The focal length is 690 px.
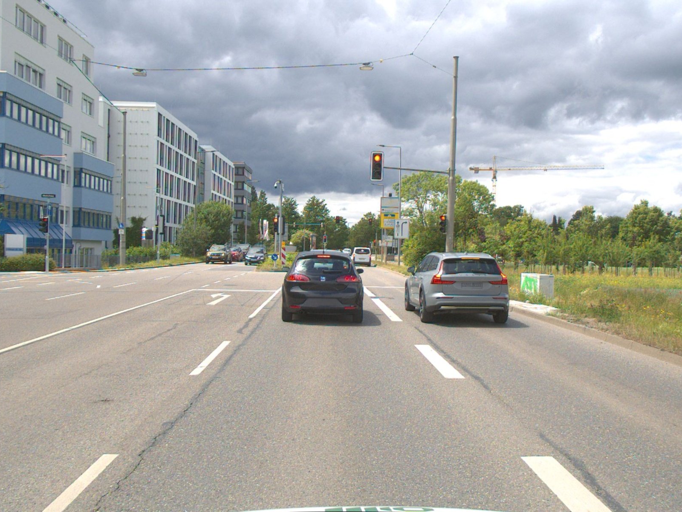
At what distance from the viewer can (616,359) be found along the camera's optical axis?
10.0 metres

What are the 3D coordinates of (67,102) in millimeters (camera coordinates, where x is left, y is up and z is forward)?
(25894, 13880, 65203)

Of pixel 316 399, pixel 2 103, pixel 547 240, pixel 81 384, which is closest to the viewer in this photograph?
pixel 316 399

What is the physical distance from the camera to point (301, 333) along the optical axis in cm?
1260

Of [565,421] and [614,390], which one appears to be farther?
[614,390]

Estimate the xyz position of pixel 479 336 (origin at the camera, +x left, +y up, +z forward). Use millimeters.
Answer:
(-2523, -1407, 12567)

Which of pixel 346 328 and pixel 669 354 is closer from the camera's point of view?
pixel 669 354

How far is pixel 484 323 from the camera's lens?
14870 millimetres

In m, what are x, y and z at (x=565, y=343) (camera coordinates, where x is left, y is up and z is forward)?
(-3.83, -1.42, 11.74)

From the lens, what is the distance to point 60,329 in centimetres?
1257

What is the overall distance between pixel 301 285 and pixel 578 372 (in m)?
6.46

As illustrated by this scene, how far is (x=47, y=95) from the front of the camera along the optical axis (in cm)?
5813

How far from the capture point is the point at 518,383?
817 centimetres

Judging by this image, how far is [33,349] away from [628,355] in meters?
8.90

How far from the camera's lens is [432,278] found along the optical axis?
14495 mm

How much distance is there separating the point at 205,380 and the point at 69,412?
184 centimetres

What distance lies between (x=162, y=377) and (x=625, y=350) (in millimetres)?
7162

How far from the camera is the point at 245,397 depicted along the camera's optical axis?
23.6 ft

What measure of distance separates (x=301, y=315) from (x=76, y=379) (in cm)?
670

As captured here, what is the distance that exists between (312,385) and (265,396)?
834 mm

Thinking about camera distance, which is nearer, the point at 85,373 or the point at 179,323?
the point at 85,373

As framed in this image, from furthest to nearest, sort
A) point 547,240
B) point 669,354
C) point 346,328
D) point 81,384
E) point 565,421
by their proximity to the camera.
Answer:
point 547,240 → point 346,328 → point 669,354 → point 81,384 → point 565,421

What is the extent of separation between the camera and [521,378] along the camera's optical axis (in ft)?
27.8
